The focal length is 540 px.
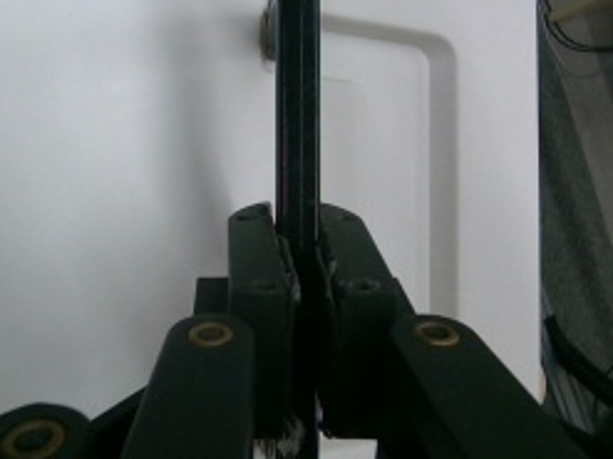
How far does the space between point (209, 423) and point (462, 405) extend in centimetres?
2.7

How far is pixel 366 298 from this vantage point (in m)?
0.075

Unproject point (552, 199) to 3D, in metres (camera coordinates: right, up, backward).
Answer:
(0.603, 0.075, -1.407)

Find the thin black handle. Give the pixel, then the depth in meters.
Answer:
[296,73], 0.087 meters

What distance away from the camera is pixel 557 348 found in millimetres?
1348

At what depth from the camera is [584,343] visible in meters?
1.429

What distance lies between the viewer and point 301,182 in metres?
0.088

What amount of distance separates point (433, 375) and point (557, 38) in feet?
5.271

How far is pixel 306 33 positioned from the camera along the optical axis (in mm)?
87

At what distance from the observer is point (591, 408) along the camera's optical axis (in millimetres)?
1396

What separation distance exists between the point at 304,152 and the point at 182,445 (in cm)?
5.1

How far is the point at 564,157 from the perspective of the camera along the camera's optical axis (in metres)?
1.438

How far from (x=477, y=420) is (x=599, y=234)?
5.244 feet

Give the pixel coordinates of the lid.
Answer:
(58,172)

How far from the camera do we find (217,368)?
0.063 m

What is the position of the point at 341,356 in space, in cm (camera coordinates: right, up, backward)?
(0.5, -1.8, -7.7)
